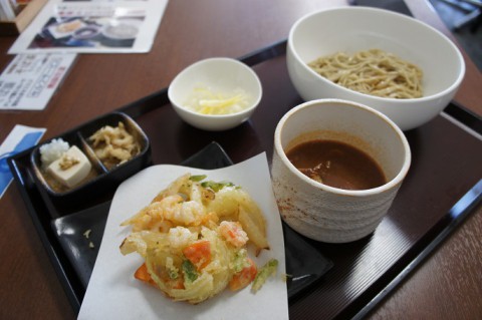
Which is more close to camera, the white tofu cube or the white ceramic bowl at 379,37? white tofu cube
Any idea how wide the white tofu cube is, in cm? 3
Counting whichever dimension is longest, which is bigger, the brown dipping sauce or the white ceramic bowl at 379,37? white ceramic bowl
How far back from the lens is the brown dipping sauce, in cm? 36
